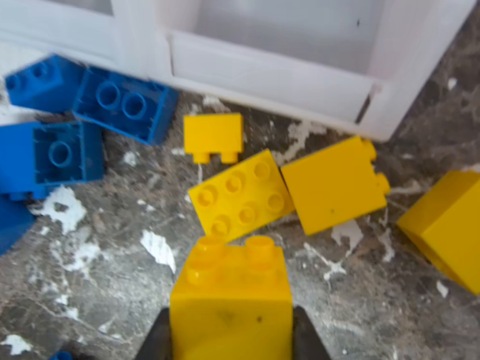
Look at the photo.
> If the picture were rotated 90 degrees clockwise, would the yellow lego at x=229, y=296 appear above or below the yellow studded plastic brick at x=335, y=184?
Above
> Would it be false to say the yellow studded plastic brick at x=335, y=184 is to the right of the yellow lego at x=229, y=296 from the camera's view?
No
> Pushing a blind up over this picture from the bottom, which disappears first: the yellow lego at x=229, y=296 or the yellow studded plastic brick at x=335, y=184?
The yellow lego
